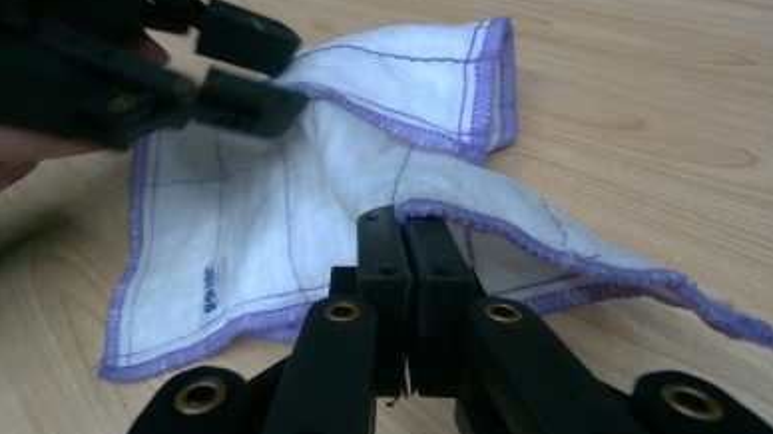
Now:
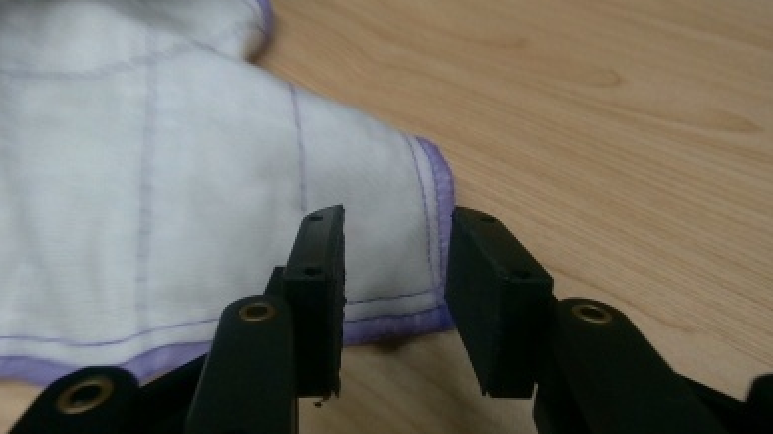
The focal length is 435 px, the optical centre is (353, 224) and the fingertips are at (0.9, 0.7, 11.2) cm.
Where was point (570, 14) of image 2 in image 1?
[693, 91]
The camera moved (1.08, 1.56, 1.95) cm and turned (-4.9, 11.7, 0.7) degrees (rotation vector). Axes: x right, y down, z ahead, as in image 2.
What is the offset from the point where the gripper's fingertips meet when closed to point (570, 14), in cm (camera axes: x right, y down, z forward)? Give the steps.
Same point in image 1: (693, 91)
Lens distortion: small
Without the rotation = (693, 91) rotated by (4.9, -11.7, -0.7) degrees = (573, 65)
Shift in y = 65 - 14 = 51 px
Pixels from centre = 65 - 224 = -159 px
Depth = (focal length * move down - pixels from centre * move ahead) / shift = (435 * 1.56 - (-159) * 1.95) / 51 = (678.6 - (-310.05)) / 51 = 988.65 / 51 = 19.4 cm
Right of the camera ~ 9.8 cm
Down from the camera ~ -9.5 cm
From the fingertips = (right, down, depth) - fingertips = (9.8, -9.5, 19.4) - (0.9, 0.7, 11.2) = (8.9, -10.2, 8.2) cm
Between the fingers? no
